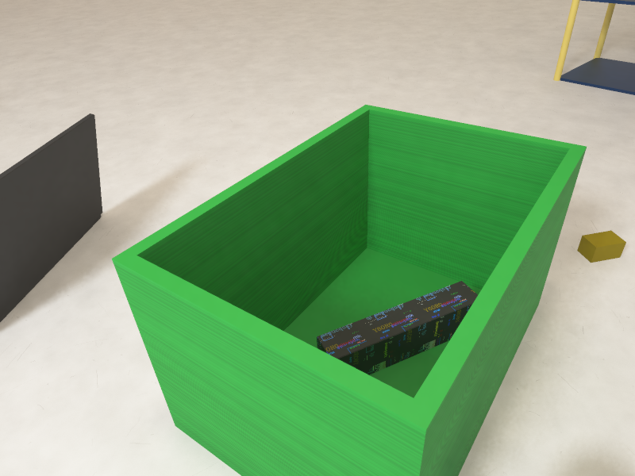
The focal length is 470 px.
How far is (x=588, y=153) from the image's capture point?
945 millimetres

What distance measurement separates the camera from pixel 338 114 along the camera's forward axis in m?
1.182

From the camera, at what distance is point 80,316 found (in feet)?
2.069

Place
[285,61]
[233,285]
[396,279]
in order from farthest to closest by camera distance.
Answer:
[285,61]
[396,279]
[233,285]

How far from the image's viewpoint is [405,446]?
0.252 metres

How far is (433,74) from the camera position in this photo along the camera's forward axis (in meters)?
1.406

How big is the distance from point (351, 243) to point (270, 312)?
177 millimetres

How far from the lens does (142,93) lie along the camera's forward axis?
139.7 centimetres

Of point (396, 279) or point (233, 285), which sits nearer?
point (233, 285)

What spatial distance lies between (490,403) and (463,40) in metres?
1.565

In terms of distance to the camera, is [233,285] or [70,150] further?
[70,150]

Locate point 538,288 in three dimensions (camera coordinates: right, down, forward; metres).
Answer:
(0.247, 0.056, 0.528)

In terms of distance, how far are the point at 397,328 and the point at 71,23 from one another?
2561 millimetres

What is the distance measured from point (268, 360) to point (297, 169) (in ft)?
0.847

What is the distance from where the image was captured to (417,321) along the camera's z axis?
1.713 feet

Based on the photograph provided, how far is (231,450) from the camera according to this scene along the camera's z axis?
0.423m

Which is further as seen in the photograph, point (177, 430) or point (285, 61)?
point (285, 61)

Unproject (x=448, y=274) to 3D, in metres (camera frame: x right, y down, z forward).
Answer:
(0.180, 0.051, 0.653)

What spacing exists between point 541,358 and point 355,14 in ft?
6.701

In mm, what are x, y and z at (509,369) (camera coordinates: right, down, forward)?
(215, 147, 527)

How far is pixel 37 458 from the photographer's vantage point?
1.532ft

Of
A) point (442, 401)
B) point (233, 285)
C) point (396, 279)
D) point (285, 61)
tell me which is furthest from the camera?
point (285, 61)

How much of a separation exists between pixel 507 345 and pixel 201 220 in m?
0.302
